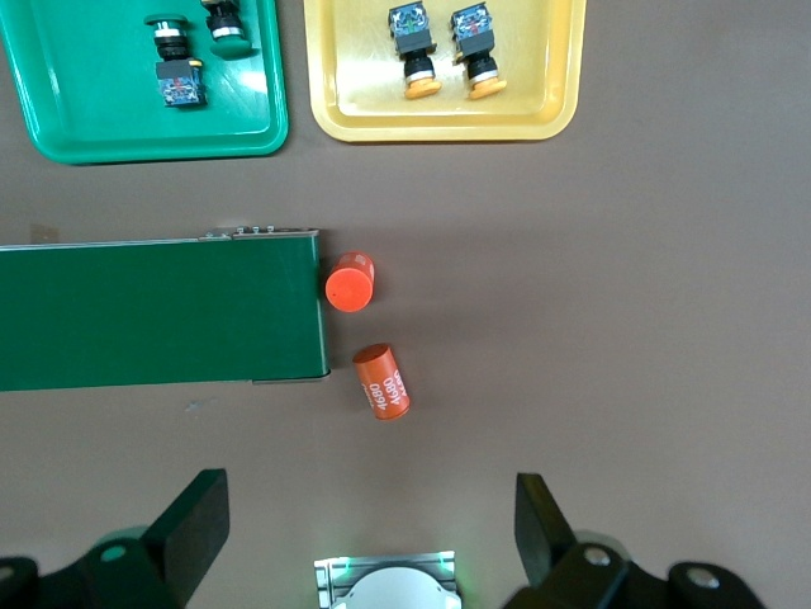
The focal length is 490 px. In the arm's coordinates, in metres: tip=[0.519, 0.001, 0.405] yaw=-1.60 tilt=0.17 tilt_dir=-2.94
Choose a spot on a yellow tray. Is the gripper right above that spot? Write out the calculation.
Yellow tray: pixel (359, 102)
Where the gripper would land: (381, 259)
Error right in the picture ≈ -0.018 m
Error up in the picture ≈ 0.166 m
Picture right, in the arm's axes = (cos(yaw), sin(yaw)) = (cos(-1.60), sin(-1.60)) = (-0.029, -1.000)
Picture up, in the arm's axes = (-sin(yaw), cos(yaw)) = (1.000, -0.029)
Move = error right × picture right + error up × picture up = -0.018 × (-0.029, -1.000) + 0.166 × (1.000, -0.029) = (0.167, 0.013) m
New position = tip + move = (0.519, 0.001) + (0.167, 0.013) = (0.686, 0.014) m
Distance to move = √(0.167² + 0.013²) = 0.168 m
Lined up (within 0.02 m)? 0.168 ≥ 0.02, so no
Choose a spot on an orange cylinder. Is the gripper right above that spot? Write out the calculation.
Orange cylinder: pixel (375, 364)
Where the gripper would land: (381, 259)
Error right in the picture ≈ -0.009 m
Error up in the picture ≈ -0.115 m
Picture right, in the arm's axes = (cos(yaw), sin(yaw)) = (cos(-1.60), sin(-1.60)) = (-0.029, -1.000)
Picture up, in the arm's axes = (-sin(yaw), cos(yaw)) = (1.000, -0.029)
Move = error right × picture right + error up × picture up = -0.009 × (-0.029, -1.000) + (-0.115) × (1.000, -0.029) = (-0.115, 0.012) m
New position = tip + move = (0.519, 0.001) + (-0.115, 0.012) = (0.404, 0.013) m
Distance to move = √((-0.115)² + 0.012²) = 0.116 m
Lined up (within 0.02 m)? 0.116 ≥ 0.02, so no
